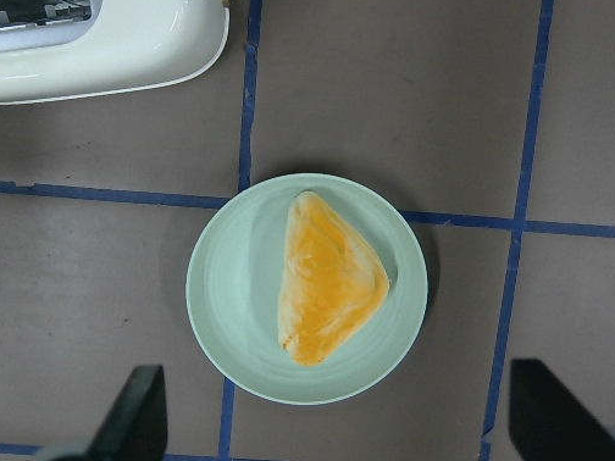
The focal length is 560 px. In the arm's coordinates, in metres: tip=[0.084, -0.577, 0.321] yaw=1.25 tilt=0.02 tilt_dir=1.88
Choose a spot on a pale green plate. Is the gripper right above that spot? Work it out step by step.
Pale green plate: pixel (233, 278)
Where the gripper would land: (301, 213)
Error right in the image: about -0.059 m
Error up in the image: about -0.060 m
Image right, in the arm's axes = (cos(yaw), sin(yaw)) = (cos(1.25), sin(1.25)) = (0.315, 0.949)
Image up, in the arm's axes = (-sin(yaw), cos(yaw)) = (-0.949, 0.315)
Move = error right * image right + error up * image up = -0.059 * (0.315, 0.949) + (-0.060) * (-0.949, 0.315) = (0.038, -0.075) m
New position = tip + move = (0.084, -0.577) + (0.038, -0.075) = (0.122, -0.652) m
Distance to move = sqrt(0.038^2 + (-0.075)^2) = 0.084 m
Lined up (within 0.02 m)? 0.084 >= 0.02, so no
